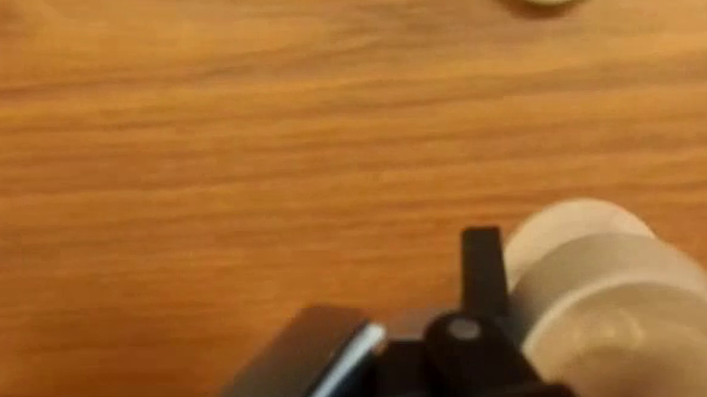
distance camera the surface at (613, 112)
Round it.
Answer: 0.28 meters
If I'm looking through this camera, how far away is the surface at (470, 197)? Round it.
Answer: 0.28 meters
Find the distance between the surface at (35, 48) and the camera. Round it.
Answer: 0.29 meters
